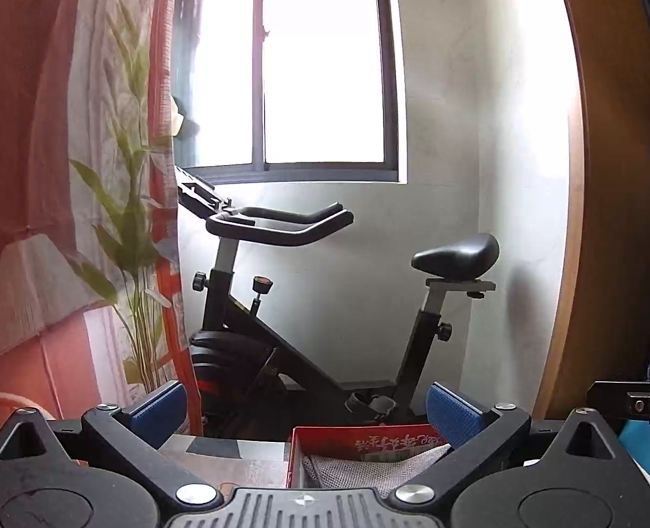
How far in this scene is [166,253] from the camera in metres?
0.763

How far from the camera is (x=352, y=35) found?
1216mm

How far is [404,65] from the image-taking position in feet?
3.633

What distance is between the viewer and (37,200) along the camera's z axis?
0.352 m

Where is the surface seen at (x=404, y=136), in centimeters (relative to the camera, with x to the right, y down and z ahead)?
(26.3, -42.0, 116.0)

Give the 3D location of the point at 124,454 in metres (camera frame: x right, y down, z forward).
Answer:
(-0.042, 0.039, 0.062)

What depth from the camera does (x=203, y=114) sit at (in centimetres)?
129.4

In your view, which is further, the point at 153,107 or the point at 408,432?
the point at 153,107

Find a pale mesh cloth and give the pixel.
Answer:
[362,469]

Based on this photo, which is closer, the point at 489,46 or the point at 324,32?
the point at 489,46

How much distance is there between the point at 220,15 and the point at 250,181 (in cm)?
73.1

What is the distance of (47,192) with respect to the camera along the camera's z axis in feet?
1.217

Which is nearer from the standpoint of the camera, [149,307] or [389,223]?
[149,307]

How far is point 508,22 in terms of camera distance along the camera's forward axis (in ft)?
2.663

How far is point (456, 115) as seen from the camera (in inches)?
44.49

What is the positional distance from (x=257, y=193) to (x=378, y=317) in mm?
583

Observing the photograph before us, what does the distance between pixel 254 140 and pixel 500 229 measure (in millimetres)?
880

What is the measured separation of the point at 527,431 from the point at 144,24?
83.8 centimetres
